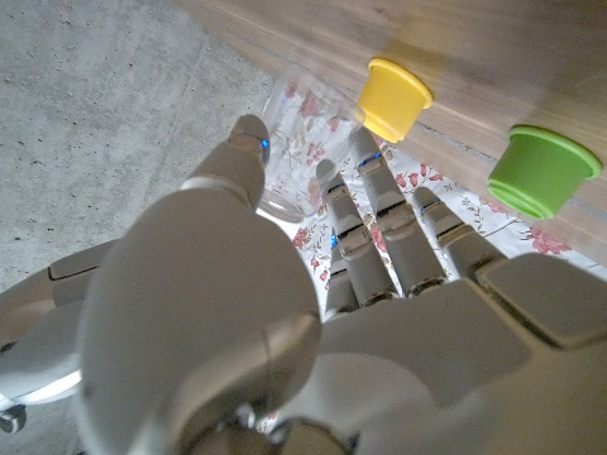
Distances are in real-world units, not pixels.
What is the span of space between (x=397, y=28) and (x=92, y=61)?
67.6 cm

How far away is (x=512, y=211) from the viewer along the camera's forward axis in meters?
0.41

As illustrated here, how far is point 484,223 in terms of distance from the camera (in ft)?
1.50

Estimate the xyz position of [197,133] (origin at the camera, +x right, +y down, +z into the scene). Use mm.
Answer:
(-277, -231, 790)

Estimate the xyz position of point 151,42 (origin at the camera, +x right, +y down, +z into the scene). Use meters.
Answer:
(-0.315, -0.357, 0.635)

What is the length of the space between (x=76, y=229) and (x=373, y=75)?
804 millimetres

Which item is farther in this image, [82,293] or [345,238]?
[82,293]

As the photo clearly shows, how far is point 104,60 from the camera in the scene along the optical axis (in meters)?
0.61

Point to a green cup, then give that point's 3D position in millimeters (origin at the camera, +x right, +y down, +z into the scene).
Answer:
(541,167), at (125, -29, 136)

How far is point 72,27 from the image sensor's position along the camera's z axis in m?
0.56

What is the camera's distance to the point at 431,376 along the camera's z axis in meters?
0.05

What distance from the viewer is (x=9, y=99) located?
1.834 ft

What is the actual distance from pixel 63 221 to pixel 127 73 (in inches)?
13.61

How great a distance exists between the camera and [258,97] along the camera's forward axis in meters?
0.84

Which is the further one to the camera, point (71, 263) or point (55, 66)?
point (55, 66)

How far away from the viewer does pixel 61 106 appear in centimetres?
60.4

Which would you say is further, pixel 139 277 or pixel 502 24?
pixel 502 24

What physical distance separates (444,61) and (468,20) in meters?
0.04
